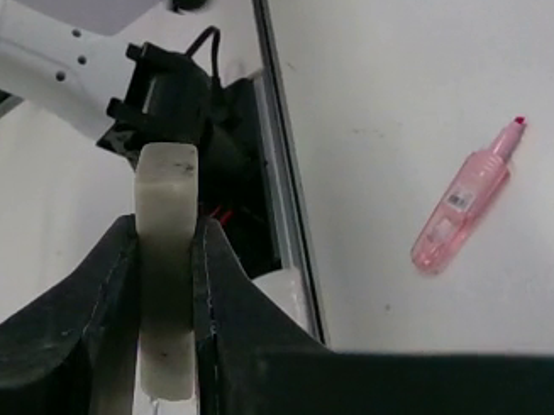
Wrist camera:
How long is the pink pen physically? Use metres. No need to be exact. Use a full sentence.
The physical length of the pink pen comes to roughly 0.12m.
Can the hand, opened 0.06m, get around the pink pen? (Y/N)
Y.
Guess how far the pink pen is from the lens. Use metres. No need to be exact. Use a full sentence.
The z-distance from the camera to the pink pen is 0.42m.
